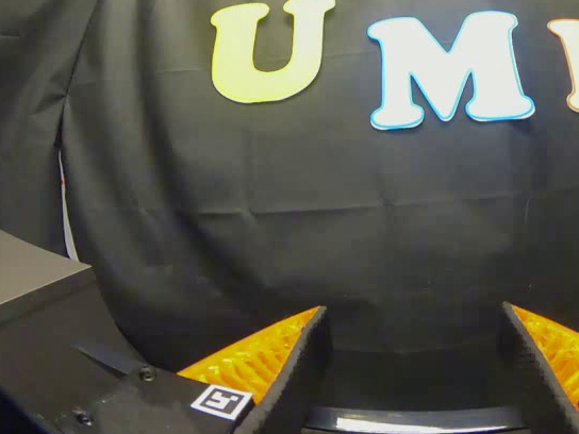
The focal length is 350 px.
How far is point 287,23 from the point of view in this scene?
741 mm

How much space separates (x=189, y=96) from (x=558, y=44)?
91.2cm

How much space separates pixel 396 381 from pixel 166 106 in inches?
36.35

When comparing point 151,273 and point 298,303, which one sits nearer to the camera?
point 298,303

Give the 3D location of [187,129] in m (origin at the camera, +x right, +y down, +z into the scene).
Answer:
(-0.259, -0.226, 0.802)

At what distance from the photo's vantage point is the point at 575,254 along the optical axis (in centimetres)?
58.1

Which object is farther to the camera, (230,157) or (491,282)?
(230,157)

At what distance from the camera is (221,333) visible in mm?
833

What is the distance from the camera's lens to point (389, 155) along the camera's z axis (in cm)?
68.5

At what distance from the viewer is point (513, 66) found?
0.564m

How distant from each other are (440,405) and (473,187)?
628 millimetres

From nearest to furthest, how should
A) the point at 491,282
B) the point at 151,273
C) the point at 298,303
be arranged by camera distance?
the point at 491,282
the point at 298,303
the point at 151,273

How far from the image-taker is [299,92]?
2.437ft

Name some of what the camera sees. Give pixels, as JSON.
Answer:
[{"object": "small square marker", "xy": [221, 402]}]

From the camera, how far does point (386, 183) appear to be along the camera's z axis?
68.9cm

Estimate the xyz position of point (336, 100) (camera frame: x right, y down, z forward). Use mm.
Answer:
(92, -289, 719)

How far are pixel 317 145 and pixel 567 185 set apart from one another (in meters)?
0.563

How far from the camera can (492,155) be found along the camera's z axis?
1.998 ft
